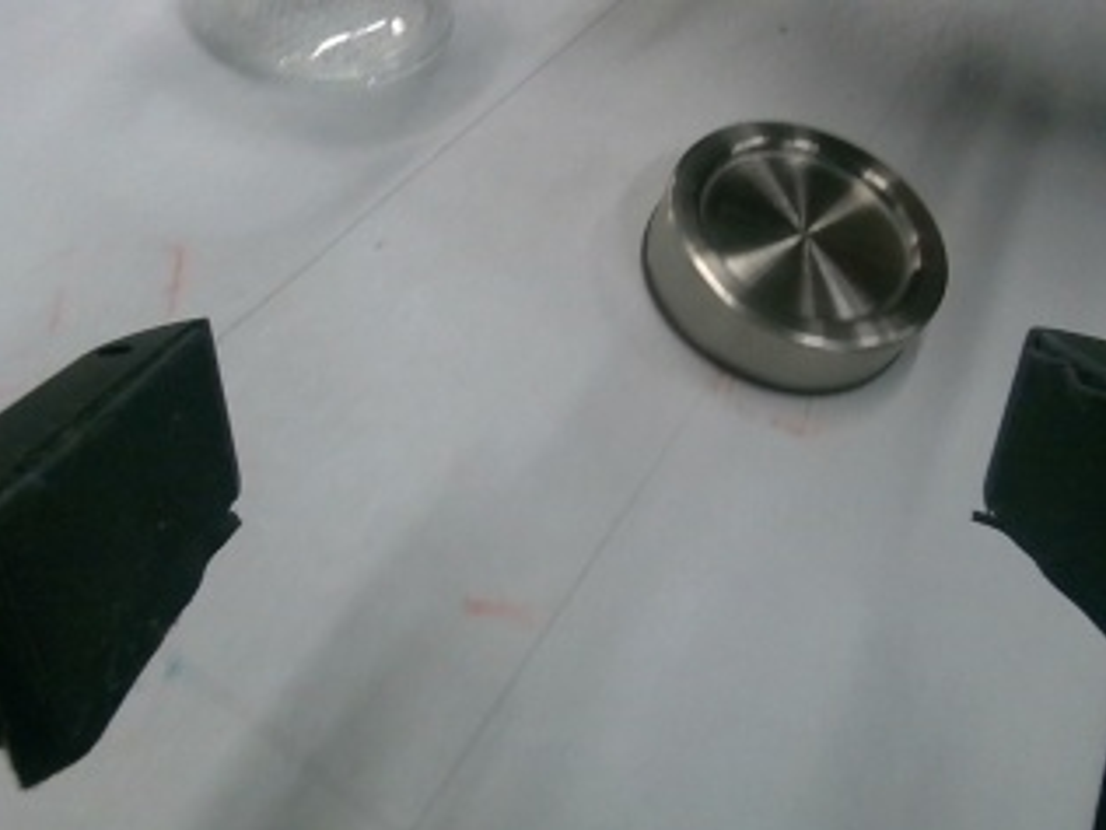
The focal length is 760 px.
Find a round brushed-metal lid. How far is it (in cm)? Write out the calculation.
Pixel: (796, 250)
Edge pixels: (668, 196), (924, 325)
Size in the image = sqrt((924 - 668)**2 + (325 - 196)**2) = 287 px
True size ~ 6.8 cm
Depth = focal length * true size / size in the image = 760 * 6.8 / 287 = 18.0 cm
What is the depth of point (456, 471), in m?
0.159
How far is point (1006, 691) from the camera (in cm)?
15.8
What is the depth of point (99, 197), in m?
0.176
